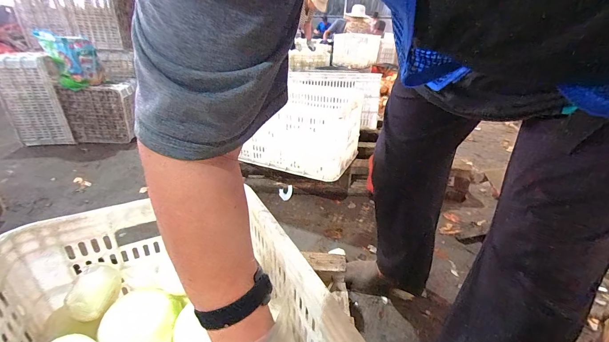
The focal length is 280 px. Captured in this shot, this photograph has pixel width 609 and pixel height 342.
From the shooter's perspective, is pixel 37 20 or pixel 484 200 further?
pixel 37 20

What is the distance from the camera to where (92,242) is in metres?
0.445

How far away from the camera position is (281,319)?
0.315m

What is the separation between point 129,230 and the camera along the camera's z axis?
468 mm

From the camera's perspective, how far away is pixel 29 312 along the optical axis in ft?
1.363

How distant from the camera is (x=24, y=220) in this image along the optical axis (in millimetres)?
1155

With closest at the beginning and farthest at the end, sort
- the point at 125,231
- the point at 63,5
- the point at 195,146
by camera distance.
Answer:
the point at 195,146 < the point at 125,231 < the point at 63,5

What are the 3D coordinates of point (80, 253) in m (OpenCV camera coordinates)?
(-0.350, 0.130, 0.444)

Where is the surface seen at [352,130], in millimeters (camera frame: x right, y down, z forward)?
(199, -168, 1170)

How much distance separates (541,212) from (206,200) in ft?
1.282

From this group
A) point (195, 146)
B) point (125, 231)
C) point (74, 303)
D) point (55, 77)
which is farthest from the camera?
point (55, 77)

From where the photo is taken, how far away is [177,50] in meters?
0.196

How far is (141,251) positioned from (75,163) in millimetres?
1390

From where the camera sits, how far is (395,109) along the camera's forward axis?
0.558 meters

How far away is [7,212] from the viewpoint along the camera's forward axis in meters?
1.112

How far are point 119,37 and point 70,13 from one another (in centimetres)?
31.4

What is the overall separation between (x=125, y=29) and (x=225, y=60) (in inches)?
77.19

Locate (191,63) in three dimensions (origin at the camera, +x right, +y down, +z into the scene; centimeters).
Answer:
(-7.9, -7.5, 19.8)

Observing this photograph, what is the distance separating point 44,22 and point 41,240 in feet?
5.755

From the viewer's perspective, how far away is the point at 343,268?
0.730m

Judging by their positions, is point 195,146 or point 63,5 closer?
point 195,146

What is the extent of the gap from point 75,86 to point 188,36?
1.790 meters

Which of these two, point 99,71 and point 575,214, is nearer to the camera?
point 575,214
